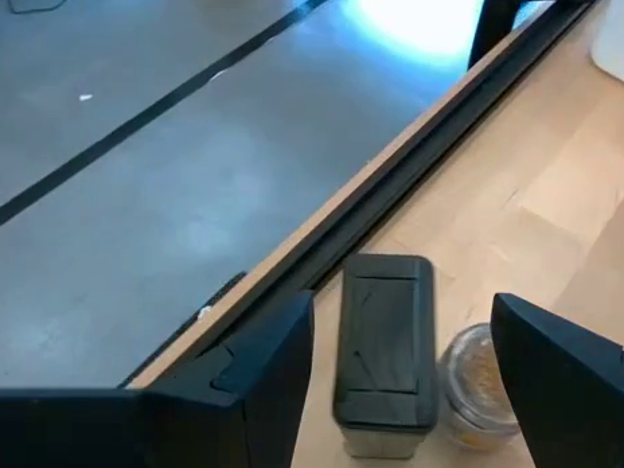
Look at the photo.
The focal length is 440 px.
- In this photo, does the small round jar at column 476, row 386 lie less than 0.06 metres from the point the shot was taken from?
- No.
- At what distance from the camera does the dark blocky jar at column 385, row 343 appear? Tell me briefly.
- Looks like 0.13 metres.
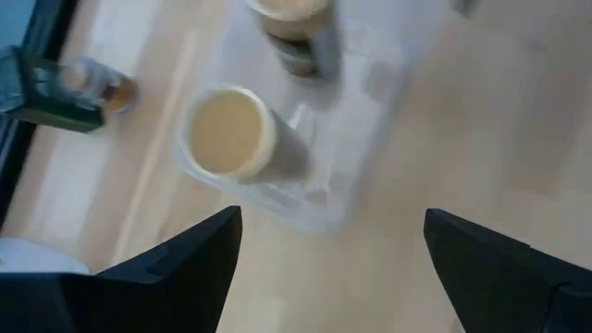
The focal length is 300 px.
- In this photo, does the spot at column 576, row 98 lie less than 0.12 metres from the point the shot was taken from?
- No.
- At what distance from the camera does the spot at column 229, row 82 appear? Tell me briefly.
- Looks like 0.30 metres.
